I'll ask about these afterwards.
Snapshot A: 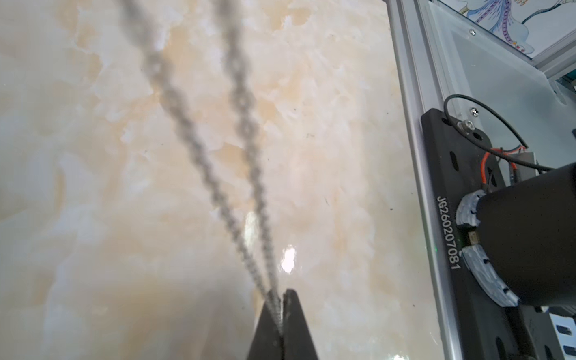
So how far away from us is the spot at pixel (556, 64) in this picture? roughly 0.391 metres
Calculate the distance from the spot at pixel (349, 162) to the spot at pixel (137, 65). roughly 0.129 metres
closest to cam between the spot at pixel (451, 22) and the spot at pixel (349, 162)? the spot at pixel (349, 162)
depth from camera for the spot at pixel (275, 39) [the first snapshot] roughly 0.184 metres
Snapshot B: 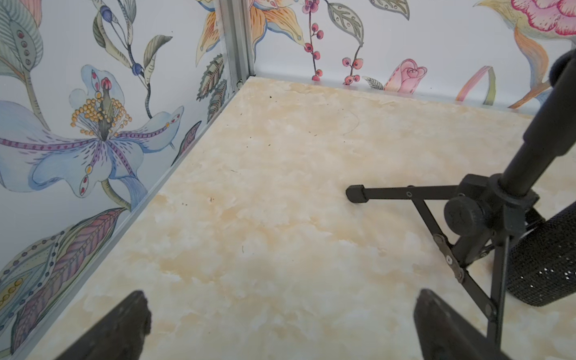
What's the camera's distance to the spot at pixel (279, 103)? roughly 0.389 metres
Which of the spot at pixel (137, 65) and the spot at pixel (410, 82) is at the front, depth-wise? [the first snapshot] the spot at pixel (137, 65)
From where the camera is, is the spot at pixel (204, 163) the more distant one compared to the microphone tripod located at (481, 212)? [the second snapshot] yes
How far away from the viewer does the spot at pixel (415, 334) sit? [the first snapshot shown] roughly 0.146 metres
